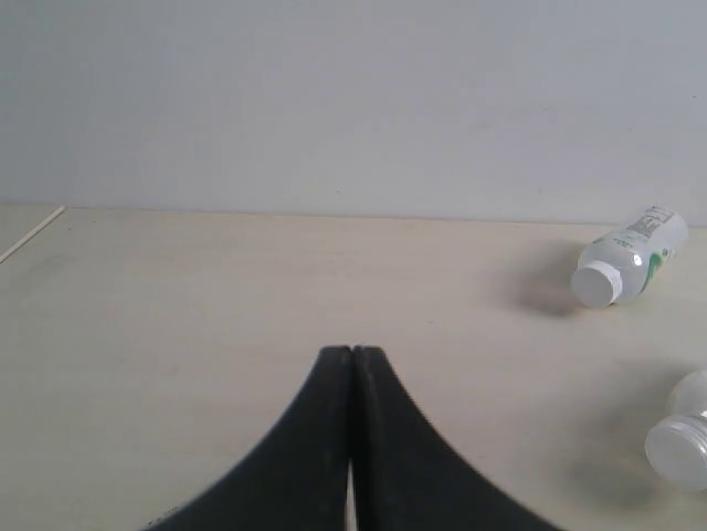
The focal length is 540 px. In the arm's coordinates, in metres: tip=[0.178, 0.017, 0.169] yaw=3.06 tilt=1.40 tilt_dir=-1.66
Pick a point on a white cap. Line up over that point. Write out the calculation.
White cap: pixel (676, 453)
Spot straight below the gripper: below the picture
Gap right in the picture ≈ 0.194 m
Gap up in the picture ≈ 0.130 m
Picture right, in the arm's axes = (cos(yaw), sin(yaw)) = (cos(3.06), sin(3.06)) = (-0.997, 0.082)
Picture up, in the arm's axes = (-sin(yaw), cos(yaw)) = (-0.082, -0.997)
Move = gap right × picture right + gap up × picture up = 0.194 × (-0.997, 0.082) + 0.130 × (-0.082, -0.997) = (-0.204, -0.114) m
Target = tip + move = (0.178, 0.017) + (-0.204, -0.114) = (-0.026, -0.097) m
Distance to move = √((-0.204)² + (-0.114)²) = 0.234 m
Lined up already (within 0.02 m)? 0.234 ≥ 0.02, so no
